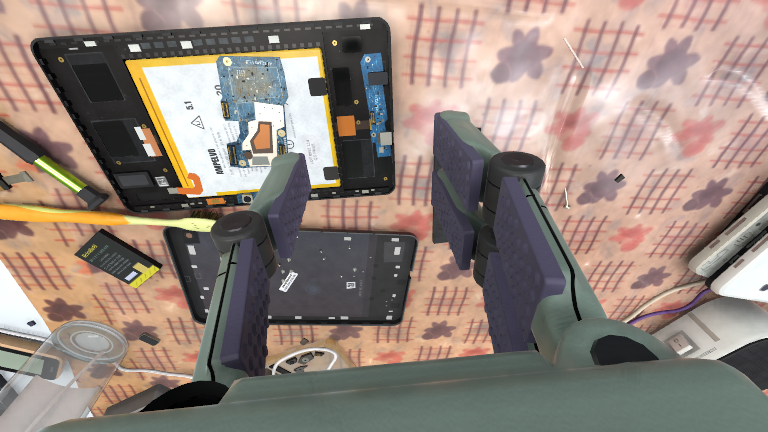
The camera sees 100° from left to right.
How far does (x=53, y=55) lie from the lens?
191 millimetres

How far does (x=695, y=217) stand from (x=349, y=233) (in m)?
0.321

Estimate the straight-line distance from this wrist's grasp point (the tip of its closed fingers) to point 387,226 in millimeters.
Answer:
154

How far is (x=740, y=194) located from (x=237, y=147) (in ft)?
1.403

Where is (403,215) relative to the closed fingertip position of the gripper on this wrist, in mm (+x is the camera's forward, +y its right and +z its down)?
(147, 21, 12)

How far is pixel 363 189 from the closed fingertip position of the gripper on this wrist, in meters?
0.125

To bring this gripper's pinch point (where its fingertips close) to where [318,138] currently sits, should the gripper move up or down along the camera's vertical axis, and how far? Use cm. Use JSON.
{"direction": "up", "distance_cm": 4.2}

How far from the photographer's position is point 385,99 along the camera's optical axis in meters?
0.218

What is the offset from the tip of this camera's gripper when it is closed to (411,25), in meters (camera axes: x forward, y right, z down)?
(0.068, 0.022, -0.104)

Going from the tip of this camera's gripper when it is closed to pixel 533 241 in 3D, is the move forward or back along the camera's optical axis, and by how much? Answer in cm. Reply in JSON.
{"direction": "back", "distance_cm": 6.7}

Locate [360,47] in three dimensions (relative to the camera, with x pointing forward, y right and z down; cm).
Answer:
(20.0, -1.5, -10.5)

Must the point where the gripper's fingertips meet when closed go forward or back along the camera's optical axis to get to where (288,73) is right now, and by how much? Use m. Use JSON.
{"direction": "forward", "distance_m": 0.072}

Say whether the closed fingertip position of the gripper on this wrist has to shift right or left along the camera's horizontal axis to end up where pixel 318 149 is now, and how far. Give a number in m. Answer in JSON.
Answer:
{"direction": "left", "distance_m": 0.042}

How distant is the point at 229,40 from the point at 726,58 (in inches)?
12.90

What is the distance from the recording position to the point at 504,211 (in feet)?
0.269

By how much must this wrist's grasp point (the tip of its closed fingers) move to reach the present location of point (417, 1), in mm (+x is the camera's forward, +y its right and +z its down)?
(61, 25, -114)

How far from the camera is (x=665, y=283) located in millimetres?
352

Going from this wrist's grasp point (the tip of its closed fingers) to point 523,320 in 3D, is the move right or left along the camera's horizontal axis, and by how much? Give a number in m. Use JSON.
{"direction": "right", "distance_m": 0.032}

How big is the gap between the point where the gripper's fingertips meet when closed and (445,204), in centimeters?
3.0

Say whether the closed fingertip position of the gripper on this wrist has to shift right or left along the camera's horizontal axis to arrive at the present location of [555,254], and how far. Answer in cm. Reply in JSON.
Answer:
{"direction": "right", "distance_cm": 3.6}
